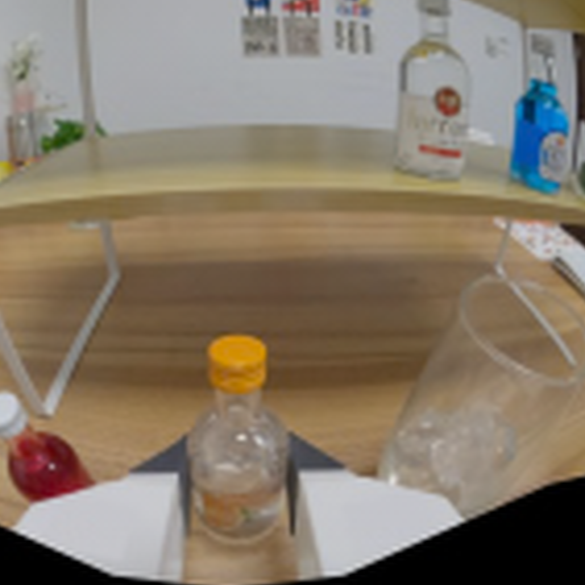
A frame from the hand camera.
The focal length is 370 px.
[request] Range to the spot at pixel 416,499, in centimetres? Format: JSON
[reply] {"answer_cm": 7.6}
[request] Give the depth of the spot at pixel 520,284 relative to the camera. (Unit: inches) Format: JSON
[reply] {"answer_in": 5.0}
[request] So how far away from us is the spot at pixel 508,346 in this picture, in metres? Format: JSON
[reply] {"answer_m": 0.143}
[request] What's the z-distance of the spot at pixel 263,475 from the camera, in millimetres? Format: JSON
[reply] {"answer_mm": 103}
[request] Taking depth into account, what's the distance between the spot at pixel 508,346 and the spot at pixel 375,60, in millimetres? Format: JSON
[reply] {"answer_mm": 2000}
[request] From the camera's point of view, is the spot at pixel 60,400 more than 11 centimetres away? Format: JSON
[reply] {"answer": true}
